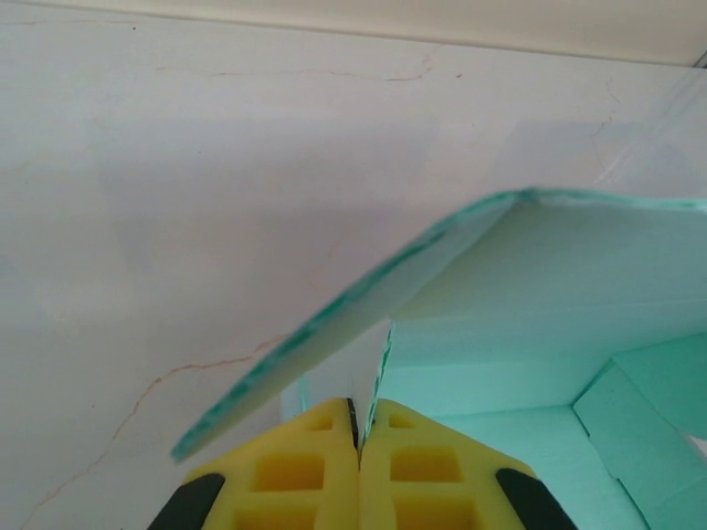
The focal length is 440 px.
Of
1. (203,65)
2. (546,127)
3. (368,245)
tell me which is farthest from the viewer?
(546,127)

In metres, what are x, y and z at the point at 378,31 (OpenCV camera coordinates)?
(0.024, -0.231, 0.428)

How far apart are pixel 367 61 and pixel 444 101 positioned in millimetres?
75

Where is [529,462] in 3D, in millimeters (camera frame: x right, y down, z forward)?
(79, 89, 195)

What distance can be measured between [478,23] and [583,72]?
0.128m

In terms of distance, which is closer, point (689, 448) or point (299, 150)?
point (689, 448)

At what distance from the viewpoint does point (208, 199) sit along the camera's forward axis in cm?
24.4

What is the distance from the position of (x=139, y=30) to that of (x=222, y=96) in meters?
0.091

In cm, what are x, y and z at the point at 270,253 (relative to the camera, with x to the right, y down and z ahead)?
(-4.5, -0.6, 23.3)

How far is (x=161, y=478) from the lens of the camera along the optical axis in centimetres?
16.2

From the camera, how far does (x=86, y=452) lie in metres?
0.161

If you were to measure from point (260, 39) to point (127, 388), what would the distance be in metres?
0.290

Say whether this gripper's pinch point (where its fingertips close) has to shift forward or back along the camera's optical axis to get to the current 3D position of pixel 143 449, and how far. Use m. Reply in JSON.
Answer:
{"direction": "forward", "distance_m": 0.072}

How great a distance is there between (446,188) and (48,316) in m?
0.239

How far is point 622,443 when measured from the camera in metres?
0.188

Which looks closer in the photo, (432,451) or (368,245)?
(432,451)

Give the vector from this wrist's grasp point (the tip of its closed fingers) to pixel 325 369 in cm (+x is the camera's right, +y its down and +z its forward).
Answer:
(-1.5, 1.3, 10.4)

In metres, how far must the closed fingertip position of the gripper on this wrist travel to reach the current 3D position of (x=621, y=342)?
0.121

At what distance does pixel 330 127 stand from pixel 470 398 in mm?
207

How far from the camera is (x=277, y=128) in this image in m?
0.293

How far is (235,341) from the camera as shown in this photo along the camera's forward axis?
0.656ft

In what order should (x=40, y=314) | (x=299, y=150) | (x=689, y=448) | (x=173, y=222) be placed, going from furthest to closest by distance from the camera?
(x=299, y=150) → (x=173, y=222) → (x=40, y=314) → (x=689, y=448)

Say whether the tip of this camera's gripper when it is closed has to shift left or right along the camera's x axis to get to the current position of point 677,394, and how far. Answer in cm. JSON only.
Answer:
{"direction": "right", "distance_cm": 12.0}

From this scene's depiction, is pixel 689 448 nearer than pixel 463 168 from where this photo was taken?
Yes

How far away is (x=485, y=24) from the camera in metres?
0.466

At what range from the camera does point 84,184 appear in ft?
0.749

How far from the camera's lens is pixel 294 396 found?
19.1 cm
